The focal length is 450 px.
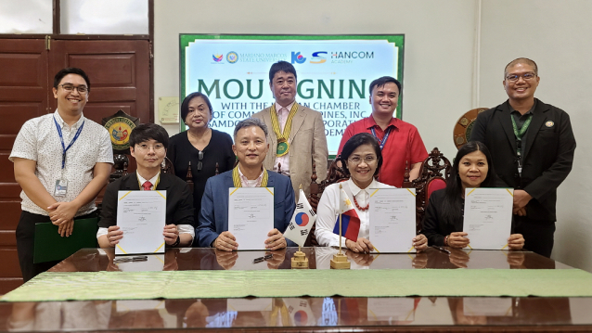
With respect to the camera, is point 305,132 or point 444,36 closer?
point 305,132

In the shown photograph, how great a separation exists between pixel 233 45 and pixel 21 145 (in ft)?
7.58

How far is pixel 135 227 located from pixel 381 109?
76.2 inches

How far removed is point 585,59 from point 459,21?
1728 mm

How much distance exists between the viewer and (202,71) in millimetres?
4378

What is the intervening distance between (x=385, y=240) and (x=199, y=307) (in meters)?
1.01

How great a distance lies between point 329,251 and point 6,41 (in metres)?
4.00

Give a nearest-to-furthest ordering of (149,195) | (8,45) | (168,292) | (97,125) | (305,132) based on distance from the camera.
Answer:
(168,292) → (149,195) → (97,125) → (305,132) → (8,45)

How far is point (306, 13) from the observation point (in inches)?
174

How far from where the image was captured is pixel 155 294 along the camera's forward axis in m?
1.42

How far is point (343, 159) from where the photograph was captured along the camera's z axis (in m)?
2.42

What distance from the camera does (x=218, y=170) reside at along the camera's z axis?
9.71 feet

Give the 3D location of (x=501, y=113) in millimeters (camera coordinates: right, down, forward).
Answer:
(1312, -338, 2857)

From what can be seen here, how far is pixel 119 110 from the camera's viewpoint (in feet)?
13.5

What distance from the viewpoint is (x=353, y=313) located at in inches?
50.2

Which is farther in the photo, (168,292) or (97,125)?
(97,125)

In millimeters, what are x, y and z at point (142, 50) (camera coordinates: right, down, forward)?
(-1496, -1130, 4358)

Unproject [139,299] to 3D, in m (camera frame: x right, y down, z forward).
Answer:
(-0.49, 0.41, 1.39)

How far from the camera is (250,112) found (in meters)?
4.44

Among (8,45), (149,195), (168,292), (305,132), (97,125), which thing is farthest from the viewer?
(8,45)

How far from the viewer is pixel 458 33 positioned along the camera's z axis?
4.49 metres

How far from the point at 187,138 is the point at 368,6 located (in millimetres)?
2417

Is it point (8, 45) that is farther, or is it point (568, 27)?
point (8, 45)
